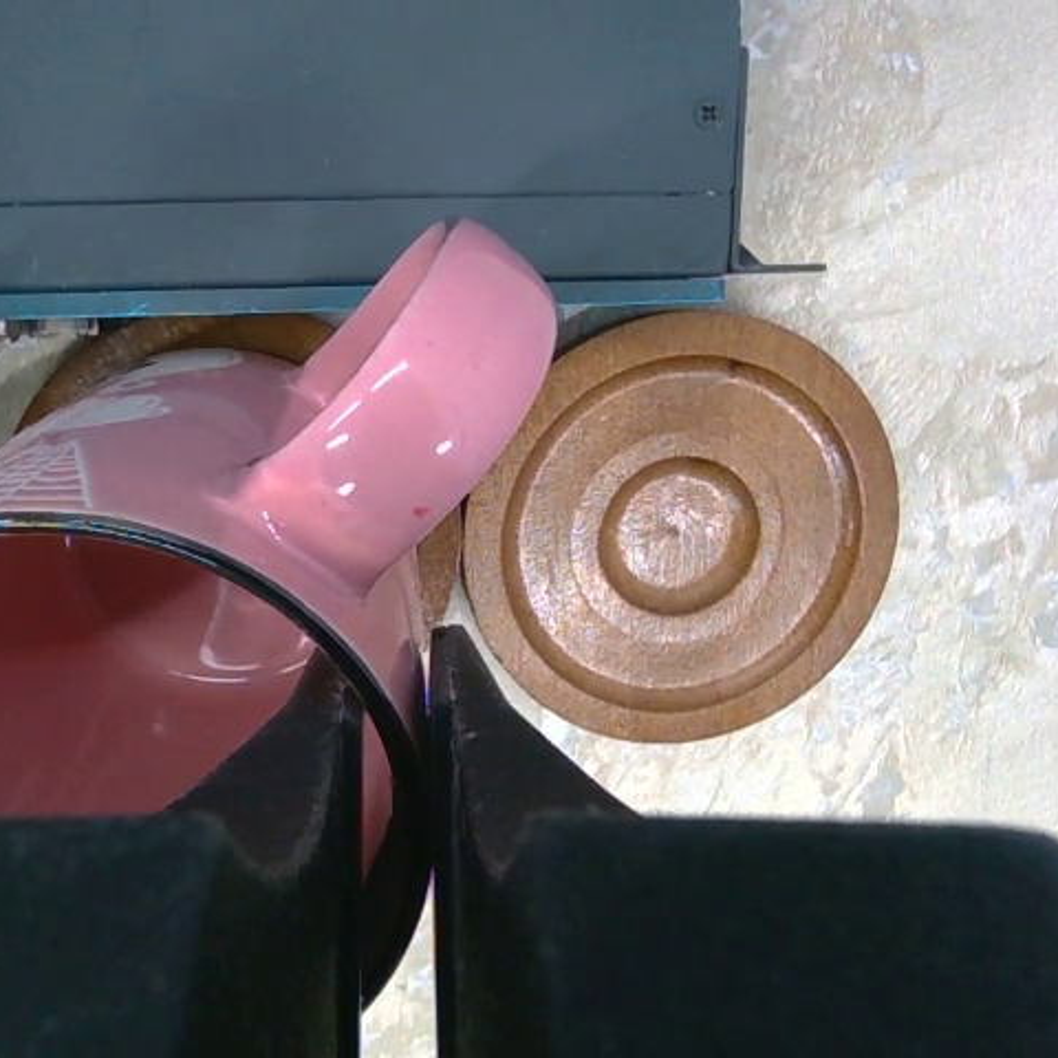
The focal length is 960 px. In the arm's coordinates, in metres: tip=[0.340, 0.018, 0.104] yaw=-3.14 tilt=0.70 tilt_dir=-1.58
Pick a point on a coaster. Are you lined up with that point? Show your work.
Coaster: pixel (682, 527)
Going straight down, the gripper lands at: (399, 532)
Error right in the image ≈ 0.071 m
Error up in the image ≈ 0.002 m
Image right, in the arm's axes = (cos(yaw), sin(yaw)) = (cos(-3.14), sin(-3.14)) = (-1.000, -0.002)
Image up, in the arm's axes = (-sin(yaw), cos(yaw)) = (0.002, -1.000)
Move = error right × image right + error up × image up = 0.071 × (-1.000, -0.002) + 0.002 × (0.002, -1.000) = (-0.071, -0.002) m
New position = tip + move = (0.340, 0.018) + (-0.071, -0.002) = (0.269, 0.016) m
Length of the move = √((-0.071)² + (-0.002)²) = 0.071 m
Lined up (within 0.02 m)? 0.071 ≥ 0.02, so no
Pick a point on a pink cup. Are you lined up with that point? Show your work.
Pink cup: pixel (31, 660)
Going straight down, the gripper lands at: (399, 532)
Error right in the image ≈ -0.060 m
Error up in the image ≈ -0.005 m
Image right, in the arm's axes = (cos(yaw), sin(yaw)) = (cos(-3.14), sin(-3.14)) = (-1.000, -0.002)
Image up, in the arm's axes = (-sin(yaw), cos(yaw)) = (0.002, -1.000)
Move = error right × image right + error up × image up = -0.060 × (-1.000, -0.002) + (-0.005) × (0.002, -1.000) = (0.060, 0.005) m
New position = tip + move = (0.340, 0.018) + (0.060, 0.005) = (0.400, 0.023) m
Length of the move = √(0.060² + 0.005²) = 0.060 m
Lined up (within 0.02 m)? 0.060 ≥ 0.02, so no
